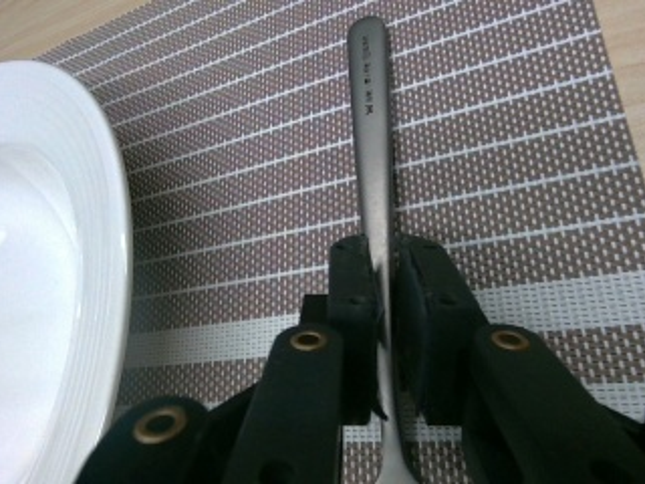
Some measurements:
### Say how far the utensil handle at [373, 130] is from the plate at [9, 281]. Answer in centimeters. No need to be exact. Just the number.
15

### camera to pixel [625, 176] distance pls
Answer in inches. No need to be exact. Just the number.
4

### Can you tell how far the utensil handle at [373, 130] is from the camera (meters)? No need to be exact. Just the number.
0.13

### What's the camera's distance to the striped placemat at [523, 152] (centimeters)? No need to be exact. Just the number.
11

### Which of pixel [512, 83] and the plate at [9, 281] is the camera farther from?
plate at [9, 281]

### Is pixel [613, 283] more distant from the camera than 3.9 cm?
Yep.

